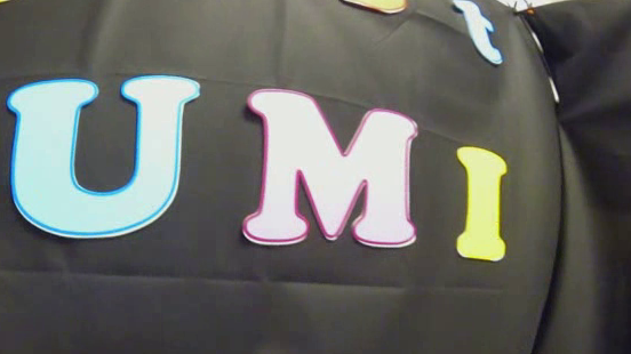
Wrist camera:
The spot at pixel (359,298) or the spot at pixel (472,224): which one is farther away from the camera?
the spot at pixel (472,224)
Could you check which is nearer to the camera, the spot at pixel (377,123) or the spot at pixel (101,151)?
the spot at pixel (101,151)
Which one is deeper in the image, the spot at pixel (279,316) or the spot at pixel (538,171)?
the spot at pixel (538,171)
